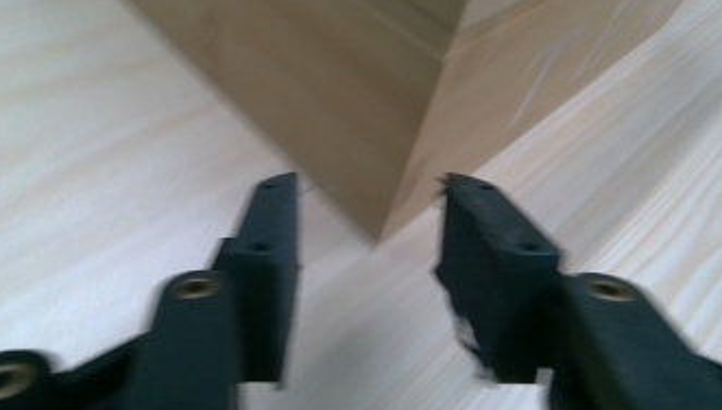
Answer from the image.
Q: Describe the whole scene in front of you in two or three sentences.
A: The two dark jaws of my gripper reach in from the bottom of the view, held open. Between and beyond them is the corner of a brown, box-like object, resting on a pale surface with wood grain. The picture is somewhat blurry.
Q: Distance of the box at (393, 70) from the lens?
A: 106 millimetres
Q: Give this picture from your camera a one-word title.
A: Corner
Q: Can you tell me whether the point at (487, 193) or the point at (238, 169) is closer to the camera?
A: the point at (487, 193)
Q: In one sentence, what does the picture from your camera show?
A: It shows my open black gripper in front of the corner of a brown box-like object on a light wood-grain surface.
